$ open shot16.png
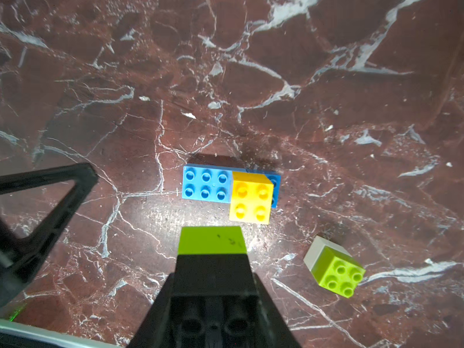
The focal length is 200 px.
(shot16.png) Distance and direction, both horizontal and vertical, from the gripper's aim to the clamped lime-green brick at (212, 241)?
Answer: It needs 0.1 centimeters left and 1.7 centimeters up.
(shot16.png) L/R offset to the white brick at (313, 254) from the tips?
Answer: Approximately 10.8 centimeters right.
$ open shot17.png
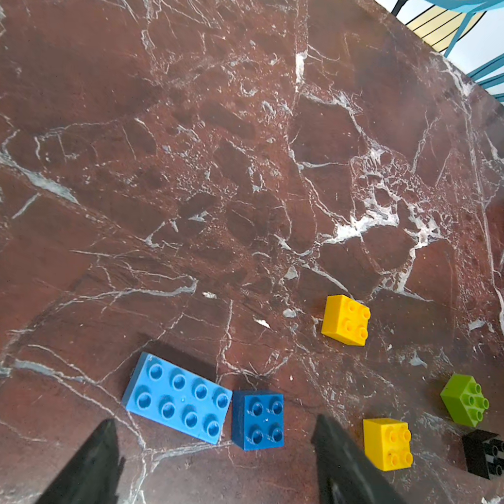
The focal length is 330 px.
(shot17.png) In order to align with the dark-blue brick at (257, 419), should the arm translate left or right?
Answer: Looks like right.
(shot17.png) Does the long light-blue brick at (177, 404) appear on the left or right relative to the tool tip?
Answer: My answer: left.
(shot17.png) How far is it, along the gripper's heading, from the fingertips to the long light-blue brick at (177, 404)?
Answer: That'd be 7.6 centimeters.
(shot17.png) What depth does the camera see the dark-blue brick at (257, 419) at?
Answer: The camera is 22.1 centimeters from the dark-blue brick at (257, 419).
